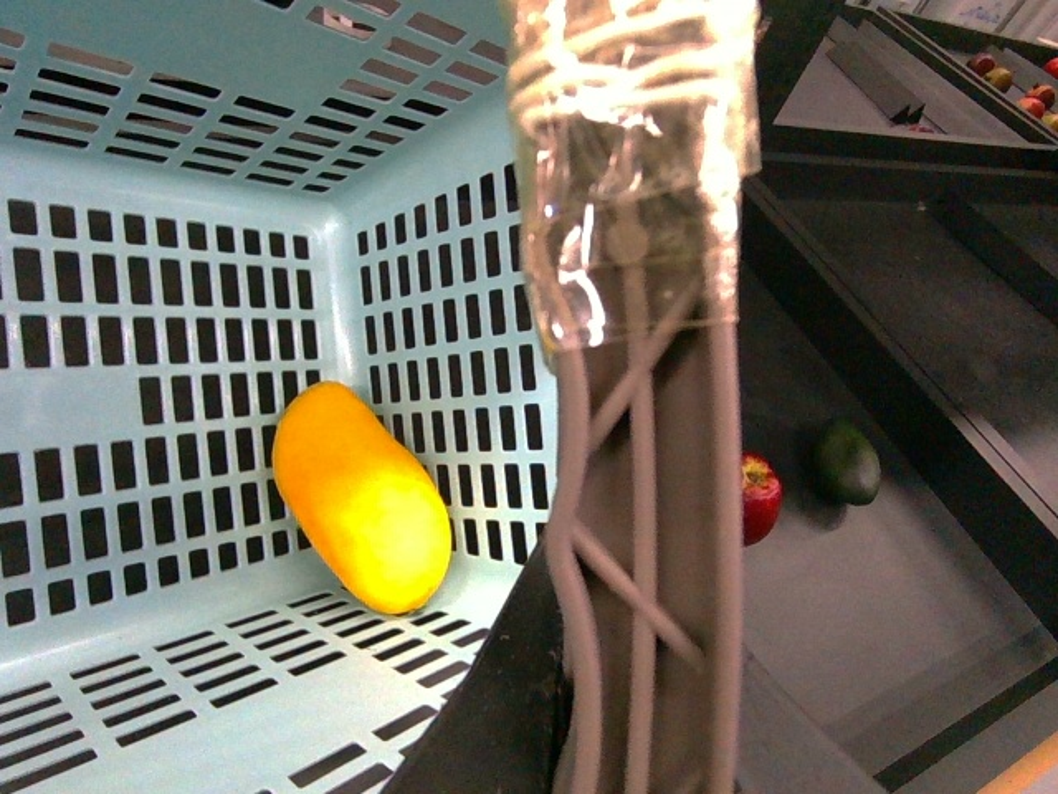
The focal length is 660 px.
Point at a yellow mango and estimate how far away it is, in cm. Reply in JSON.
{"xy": [361, 498], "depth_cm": 28.4}
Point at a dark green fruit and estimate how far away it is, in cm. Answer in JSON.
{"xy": [847, 465], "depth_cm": 68.3}
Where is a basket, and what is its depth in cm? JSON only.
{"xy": [167, 331], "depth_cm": 28.7}
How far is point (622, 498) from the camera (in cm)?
6.8
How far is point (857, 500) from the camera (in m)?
0.676
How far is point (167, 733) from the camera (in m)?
0.214
